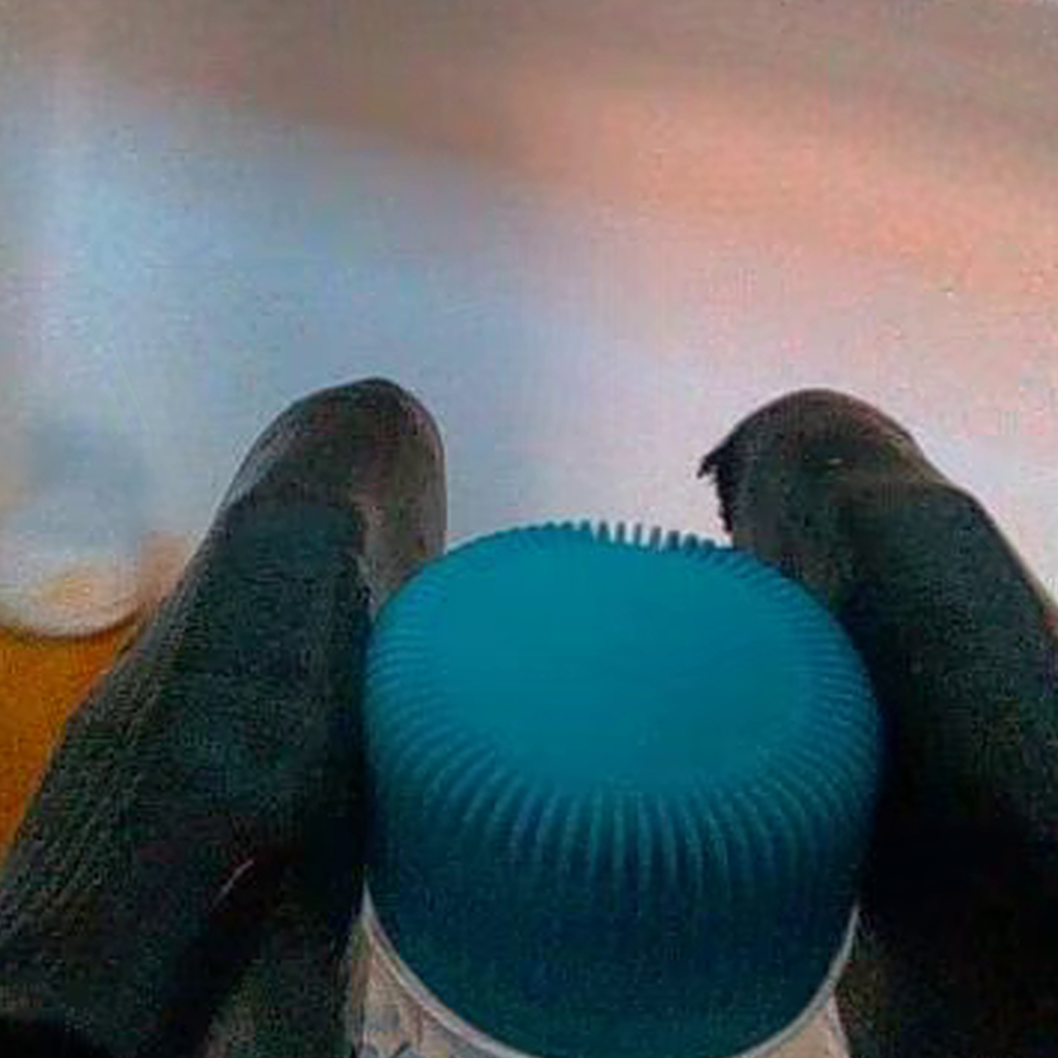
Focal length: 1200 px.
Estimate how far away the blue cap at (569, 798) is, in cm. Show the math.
Real size ≈ 2.6 cm
Opposite edges: (374, 798), (871, 798)
Size in pixels = 871 - 374 = 497 px
Distance from the camera = focal length × real size / size in pixels = 1200 × 2.6 / 497 = 6.3 cm
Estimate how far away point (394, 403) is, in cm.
9.4
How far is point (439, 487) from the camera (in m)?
0.095
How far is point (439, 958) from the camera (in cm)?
6.5
